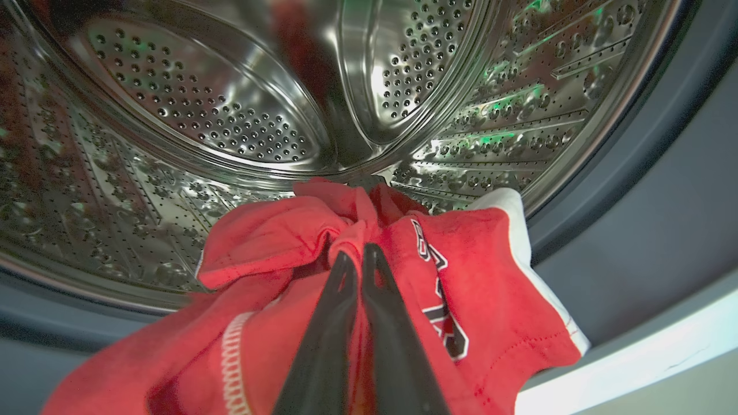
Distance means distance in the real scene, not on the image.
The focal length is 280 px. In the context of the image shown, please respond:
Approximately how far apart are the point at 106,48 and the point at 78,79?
3.8cm

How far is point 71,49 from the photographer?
23.5cm

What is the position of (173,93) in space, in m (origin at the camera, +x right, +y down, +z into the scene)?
(-0.208, -0.114, 0.300)

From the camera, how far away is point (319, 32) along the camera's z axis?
0.972 ft

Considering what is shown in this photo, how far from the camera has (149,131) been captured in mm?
299

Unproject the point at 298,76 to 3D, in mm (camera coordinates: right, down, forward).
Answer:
(-80, -143, 332)

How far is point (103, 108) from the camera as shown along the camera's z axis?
266 mm

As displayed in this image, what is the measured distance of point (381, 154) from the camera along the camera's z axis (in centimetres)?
39.7

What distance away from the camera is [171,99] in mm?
304

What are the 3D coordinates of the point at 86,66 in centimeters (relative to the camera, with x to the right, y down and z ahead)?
(-25.7, -12.2, 24.7)

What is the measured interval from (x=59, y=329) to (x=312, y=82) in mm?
302

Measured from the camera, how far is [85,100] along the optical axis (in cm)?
25.3

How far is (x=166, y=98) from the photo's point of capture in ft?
0.98

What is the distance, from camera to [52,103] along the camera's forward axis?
8.97 inches
